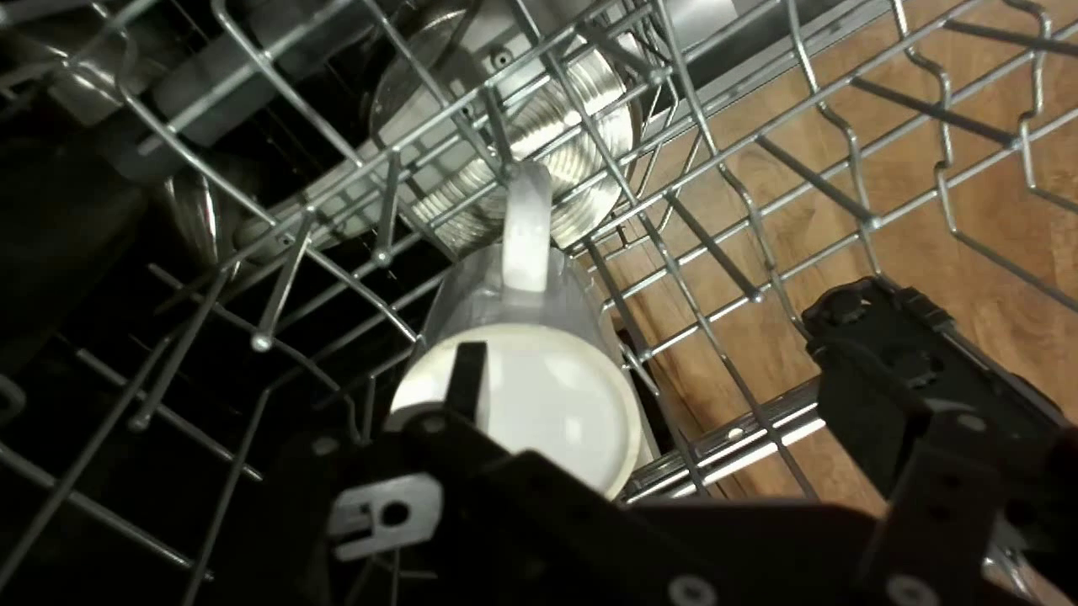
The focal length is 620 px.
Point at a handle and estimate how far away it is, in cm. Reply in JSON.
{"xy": [525, 236], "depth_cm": 19.1}
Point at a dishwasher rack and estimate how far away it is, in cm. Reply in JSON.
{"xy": [784, 419], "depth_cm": 30.4}
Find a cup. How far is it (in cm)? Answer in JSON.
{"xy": [518, 301], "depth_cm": 19.3}
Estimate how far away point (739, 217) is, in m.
0.985
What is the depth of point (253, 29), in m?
0.201
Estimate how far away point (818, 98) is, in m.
0.261
